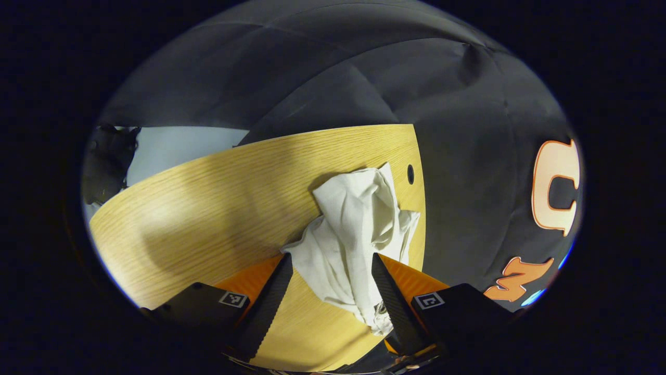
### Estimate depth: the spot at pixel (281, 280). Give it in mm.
104 mm.

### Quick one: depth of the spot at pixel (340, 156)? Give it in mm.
194 mm.

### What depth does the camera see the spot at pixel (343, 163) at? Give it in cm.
19.9 cm.

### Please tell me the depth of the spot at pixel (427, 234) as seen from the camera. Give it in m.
0.575 m.

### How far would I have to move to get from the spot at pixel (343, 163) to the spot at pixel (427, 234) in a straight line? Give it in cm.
57.7 cm.

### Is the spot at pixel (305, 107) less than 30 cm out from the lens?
No.

